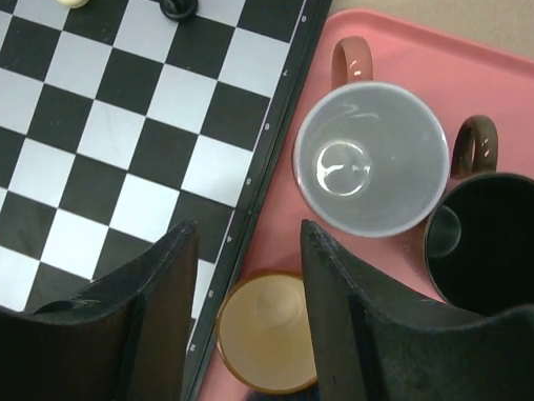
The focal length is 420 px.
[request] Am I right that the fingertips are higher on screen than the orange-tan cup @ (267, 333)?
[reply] yes
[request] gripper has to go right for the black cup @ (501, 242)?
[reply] yes
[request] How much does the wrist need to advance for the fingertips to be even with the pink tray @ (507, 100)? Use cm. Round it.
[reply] 13 centimeters
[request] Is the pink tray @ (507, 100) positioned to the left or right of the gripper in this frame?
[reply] right
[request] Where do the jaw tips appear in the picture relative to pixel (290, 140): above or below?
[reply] below
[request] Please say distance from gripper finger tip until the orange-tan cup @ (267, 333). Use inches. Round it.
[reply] 4 inches
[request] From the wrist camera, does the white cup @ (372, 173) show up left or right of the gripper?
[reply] right
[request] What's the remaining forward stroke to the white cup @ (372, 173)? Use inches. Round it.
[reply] 3 inches
